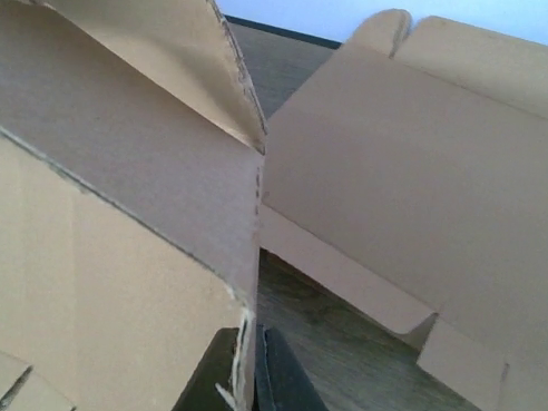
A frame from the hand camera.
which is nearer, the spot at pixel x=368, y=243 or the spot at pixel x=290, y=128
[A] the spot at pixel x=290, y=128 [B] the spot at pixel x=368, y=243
[B]
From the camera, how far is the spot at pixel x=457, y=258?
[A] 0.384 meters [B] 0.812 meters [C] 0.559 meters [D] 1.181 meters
[A]
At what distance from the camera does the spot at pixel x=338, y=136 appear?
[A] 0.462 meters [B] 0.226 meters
[A]
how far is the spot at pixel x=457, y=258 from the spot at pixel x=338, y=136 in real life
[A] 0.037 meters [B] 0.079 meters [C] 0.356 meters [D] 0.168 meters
[D]
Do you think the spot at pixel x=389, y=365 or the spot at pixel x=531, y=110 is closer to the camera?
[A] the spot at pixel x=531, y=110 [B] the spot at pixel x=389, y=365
[B]
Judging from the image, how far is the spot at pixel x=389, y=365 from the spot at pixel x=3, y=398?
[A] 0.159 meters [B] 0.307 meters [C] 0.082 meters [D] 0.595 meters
[B]
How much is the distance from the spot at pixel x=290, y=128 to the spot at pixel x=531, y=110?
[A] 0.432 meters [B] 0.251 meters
[B]
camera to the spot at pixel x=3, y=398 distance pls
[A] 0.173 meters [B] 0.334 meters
[B]
